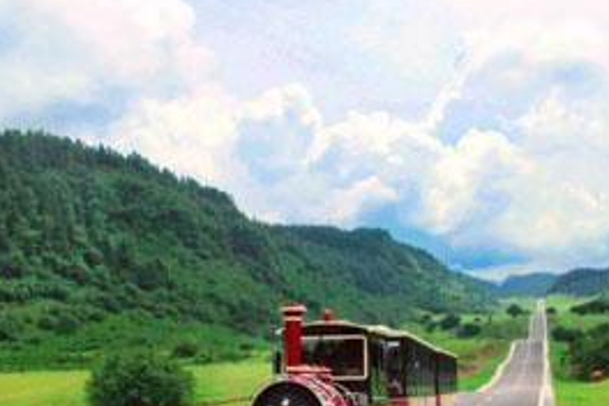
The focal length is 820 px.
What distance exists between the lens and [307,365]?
1946 cm

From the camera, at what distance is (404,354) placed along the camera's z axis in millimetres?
23333

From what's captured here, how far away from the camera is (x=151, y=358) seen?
6132 cm

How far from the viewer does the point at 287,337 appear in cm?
1770

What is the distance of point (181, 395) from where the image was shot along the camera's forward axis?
60.3 m

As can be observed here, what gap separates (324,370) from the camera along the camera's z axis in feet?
60.8

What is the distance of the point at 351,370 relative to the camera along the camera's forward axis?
1958cm

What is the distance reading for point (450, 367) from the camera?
114ft
